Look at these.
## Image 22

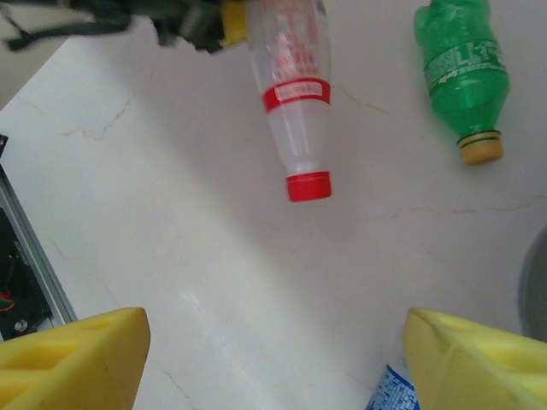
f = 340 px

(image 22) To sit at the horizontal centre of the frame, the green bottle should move left.
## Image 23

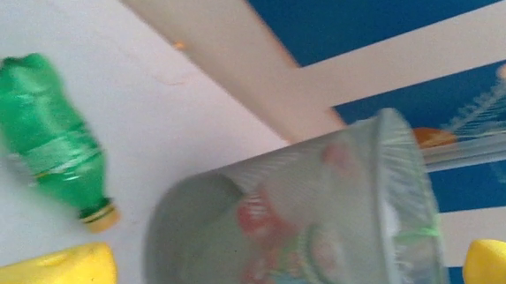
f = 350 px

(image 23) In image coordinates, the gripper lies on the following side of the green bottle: right.
